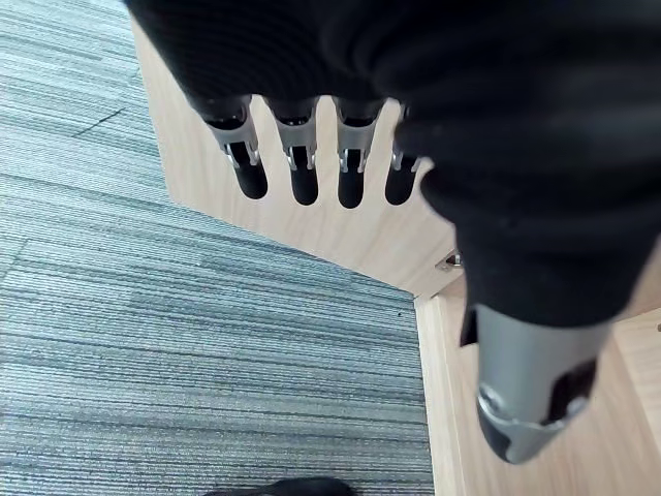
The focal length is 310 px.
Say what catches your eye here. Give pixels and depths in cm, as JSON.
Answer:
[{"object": "grey carpet", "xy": [155, 311], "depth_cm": 43.1}]

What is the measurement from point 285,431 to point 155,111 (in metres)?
0.407

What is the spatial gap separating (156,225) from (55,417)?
0.274 metres

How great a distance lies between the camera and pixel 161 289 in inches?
17.64

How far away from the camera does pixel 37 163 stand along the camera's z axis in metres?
0.491

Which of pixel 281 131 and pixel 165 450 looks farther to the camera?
pixel 165 450

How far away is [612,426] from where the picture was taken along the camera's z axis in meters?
0.465

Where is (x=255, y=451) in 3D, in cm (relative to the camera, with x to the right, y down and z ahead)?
(-10.2, 23.6, 38.5)

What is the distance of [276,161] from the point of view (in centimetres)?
35.0

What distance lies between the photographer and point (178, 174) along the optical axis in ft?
1.337

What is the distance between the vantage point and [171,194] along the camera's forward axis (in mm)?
447

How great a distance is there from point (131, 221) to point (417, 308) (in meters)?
0.482

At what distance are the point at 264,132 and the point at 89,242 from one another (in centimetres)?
32.9

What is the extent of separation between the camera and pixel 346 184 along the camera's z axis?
0.165 metres

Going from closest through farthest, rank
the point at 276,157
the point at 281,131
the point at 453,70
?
the point at 453,70 < the point at 281,131 < the point at 276,157

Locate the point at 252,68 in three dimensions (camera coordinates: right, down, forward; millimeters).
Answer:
(-18, -40, 66)

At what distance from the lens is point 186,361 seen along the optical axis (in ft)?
1.352

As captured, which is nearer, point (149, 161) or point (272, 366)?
point (272, 366)
